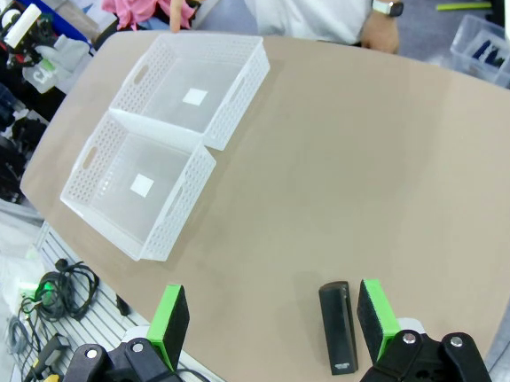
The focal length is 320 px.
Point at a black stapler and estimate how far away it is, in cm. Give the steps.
Location: (338, 326)
Opposite edges: (324, 329), (353, 326)
Span in the image = sqrt((353 - 324)^2 + (329 - 326)^2) = 29 px
Physical span: about 3.4 cm
Distance from the camera = focal length * physical span / span in the image = 320 * 3.4 / 29 = 37.5 cm
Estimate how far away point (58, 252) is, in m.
0.831
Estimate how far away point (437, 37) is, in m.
1.499
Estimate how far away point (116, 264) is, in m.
0.553
